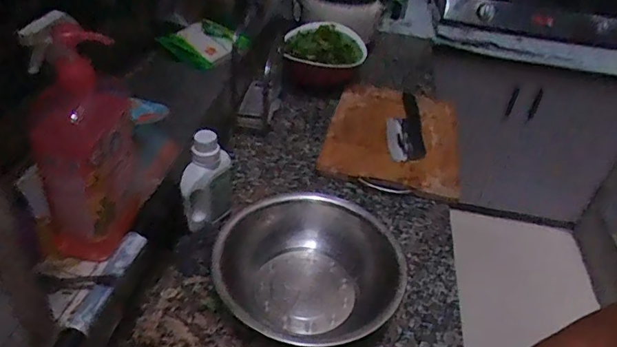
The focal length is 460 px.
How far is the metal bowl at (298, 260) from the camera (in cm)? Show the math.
Endpoints: (212, 270), (407, 270)
Physical size ≈ 30.0 cm
Apparent size = 407 - 212 = 195 px
Distance from the camera = focal length · physical size / apparent size = 460 · 30.0 / 195 = 70.8 cm
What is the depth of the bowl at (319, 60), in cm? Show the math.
Endpoints: (282, 54), (367, 54)
Physical size ≈ 23.6 cm
Apparent size = 367 - 282 = 85 px
Distance from the camera = focal length · physical size / apparent size = 460 · 23.6 / 85 = 127.7 cm
